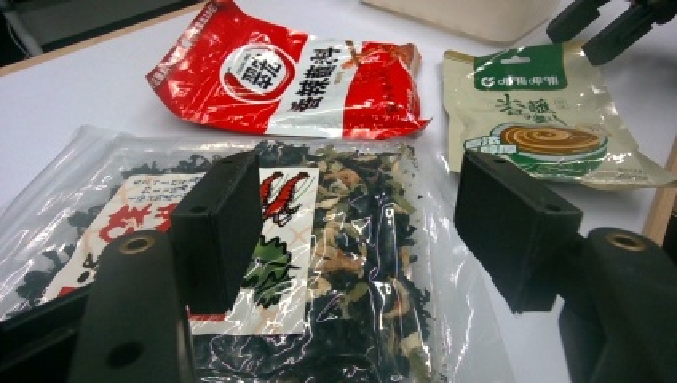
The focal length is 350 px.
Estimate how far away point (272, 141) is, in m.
0.239
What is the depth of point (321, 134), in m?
0.259
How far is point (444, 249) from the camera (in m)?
0.181
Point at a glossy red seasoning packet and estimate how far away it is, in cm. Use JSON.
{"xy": [249, 77], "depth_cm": 30.2}
